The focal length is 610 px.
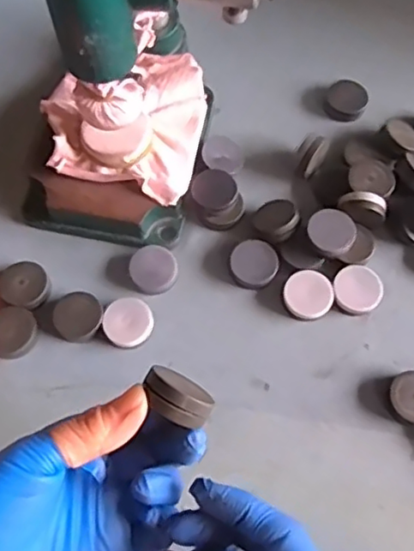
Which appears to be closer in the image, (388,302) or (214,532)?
(214,532)

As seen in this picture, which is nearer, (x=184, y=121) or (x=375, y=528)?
(x=375, y=528)

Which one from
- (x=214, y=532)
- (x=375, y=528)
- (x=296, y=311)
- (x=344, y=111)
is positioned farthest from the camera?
(x=344, y=111)

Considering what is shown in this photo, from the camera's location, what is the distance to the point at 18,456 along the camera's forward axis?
0.253 meters

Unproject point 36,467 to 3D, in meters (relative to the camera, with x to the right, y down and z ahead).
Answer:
(-0.070, 0.079, 0.253)

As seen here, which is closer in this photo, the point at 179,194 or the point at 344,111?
the point at 179,194

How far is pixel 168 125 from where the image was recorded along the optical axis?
0.443m

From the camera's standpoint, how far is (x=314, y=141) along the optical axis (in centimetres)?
44.0

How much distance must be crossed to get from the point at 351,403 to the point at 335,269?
0.091 metres

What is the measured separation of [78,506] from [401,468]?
0.210 meters

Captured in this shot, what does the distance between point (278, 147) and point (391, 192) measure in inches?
3.85

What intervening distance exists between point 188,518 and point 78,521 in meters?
0.049

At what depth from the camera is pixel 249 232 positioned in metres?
0.443

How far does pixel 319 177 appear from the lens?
465mm

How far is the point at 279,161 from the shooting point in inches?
18.71

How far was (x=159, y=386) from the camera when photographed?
0.879ft

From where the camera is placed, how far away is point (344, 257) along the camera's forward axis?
428 mm

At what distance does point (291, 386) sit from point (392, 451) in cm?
7.4

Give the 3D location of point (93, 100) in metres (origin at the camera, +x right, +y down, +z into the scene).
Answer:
(-0.071, -0.110, 0.378)

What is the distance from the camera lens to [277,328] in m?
0.420

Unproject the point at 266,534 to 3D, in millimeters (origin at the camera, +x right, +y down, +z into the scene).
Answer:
(25, 108, 258)

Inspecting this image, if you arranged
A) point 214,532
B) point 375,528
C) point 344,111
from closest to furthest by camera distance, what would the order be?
point 214,532 → point 375,528 → point 344,111

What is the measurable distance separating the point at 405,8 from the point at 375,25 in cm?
3.5
